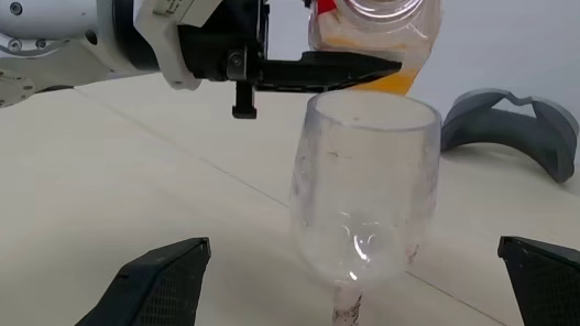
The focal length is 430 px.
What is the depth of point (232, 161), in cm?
50.5
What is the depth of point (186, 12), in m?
0.18
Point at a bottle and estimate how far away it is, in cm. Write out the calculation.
Position in the image: (376, 6)
Edges: (310, 19), (440, 19)
Span in pixels = 440 - 310 = 130 px
Physical span ~ 6.2 cm
Depth = focal length * physical span / span in pixels = 430 * 6.2 / 130 = 20.5 cm
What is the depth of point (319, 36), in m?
0.21
